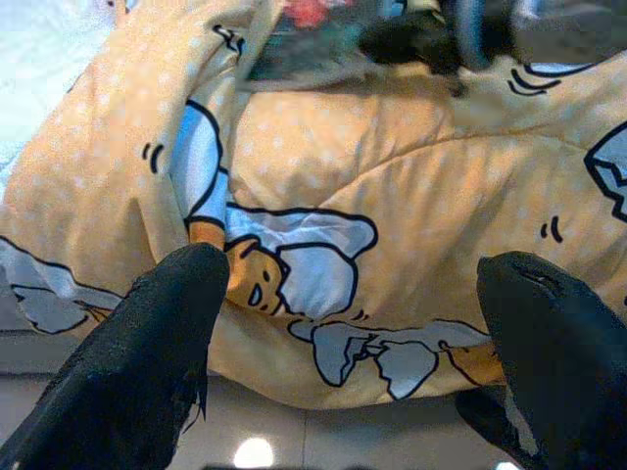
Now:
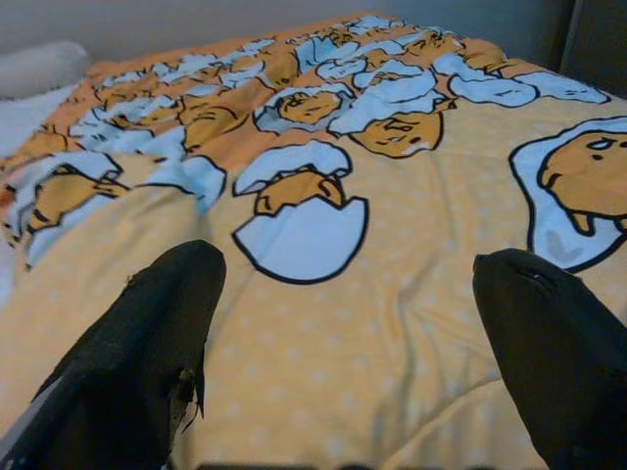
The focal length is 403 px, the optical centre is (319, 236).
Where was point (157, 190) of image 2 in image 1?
out of view
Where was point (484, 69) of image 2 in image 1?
out of view
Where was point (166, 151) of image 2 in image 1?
out of view
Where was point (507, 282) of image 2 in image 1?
on the gripper
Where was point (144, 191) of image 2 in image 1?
out of view
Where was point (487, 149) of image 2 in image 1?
out of view
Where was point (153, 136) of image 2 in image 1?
out of view
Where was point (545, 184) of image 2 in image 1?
out of view
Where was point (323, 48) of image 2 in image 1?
out of view
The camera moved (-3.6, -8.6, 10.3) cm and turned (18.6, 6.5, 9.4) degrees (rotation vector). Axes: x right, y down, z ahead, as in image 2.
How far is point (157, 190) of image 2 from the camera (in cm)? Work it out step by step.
Match in image 1: out of view, so can't triangulate
Depth by eye ≈ 40.5 cm
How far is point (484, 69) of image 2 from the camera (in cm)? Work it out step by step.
Match in image 1: out of view, so can't triangulate
Depth by eye ≈ 65.5 cm
